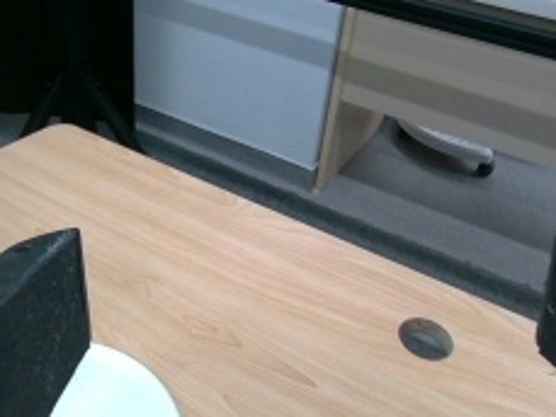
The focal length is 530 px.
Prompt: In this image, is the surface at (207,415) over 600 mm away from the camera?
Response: Nope

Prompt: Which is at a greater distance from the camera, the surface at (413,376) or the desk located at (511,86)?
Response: The desk located at (511,86)

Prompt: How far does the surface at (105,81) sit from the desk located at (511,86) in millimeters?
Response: 1090 mm

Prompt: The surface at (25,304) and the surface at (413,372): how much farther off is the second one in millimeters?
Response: 371 mm

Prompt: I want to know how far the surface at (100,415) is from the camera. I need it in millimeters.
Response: 369 mm

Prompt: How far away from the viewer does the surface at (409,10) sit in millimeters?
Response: 1017 mm

